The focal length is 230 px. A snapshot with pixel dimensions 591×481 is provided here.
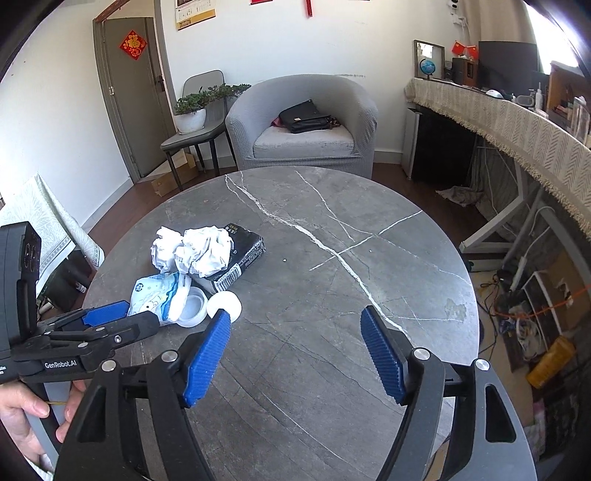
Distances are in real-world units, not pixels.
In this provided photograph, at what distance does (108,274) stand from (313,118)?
3.791 feet

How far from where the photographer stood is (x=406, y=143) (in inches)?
51.77

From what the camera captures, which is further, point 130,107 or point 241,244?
point 130,107

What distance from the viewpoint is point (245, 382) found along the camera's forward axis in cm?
14.6

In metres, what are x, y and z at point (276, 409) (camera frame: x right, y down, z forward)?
(-0.013, 0.111, 0.130)

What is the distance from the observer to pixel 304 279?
21.2cm

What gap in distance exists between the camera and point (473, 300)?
0.545ft

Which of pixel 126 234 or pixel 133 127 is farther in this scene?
pixel 133 127

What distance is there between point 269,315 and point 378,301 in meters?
0.10

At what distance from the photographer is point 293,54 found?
3.539 ft

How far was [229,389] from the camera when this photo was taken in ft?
0.47

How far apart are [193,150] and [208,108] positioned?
48.1cm

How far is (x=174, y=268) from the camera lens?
207mm

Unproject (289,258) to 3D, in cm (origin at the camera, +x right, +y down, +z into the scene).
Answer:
(-0.6, 0.9, 23.3)

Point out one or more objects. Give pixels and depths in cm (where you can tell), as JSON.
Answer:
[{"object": "black box", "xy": [240, 257], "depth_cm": 20.9}, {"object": "tape roll", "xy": [192, 307], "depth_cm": 19.3}, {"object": "white lid", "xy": [225, 305]}]

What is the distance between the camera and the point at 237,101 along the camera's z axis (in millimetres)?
958

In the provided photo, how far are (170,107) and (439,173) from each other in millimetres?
2905

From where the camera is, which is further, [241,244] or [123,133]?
[123,133]
